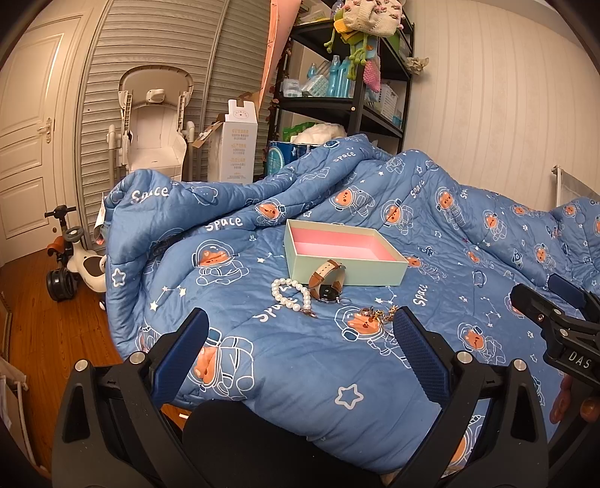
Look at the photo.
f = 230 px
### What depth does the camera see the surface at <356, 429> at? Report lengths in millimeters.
It's 149 mm away.

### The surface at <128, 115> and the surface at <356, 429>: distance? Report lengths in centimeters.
It's about 145.0 cm.

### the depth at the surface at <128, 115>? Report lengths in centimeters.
83.2 cm from the camera.

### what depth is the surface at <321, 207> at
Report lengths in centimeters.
56.5 cm, roughly.

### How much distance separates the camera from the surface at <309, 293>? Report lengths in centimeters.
That's 31.6 cm.

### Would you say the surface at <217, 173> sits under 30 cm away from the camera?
nope

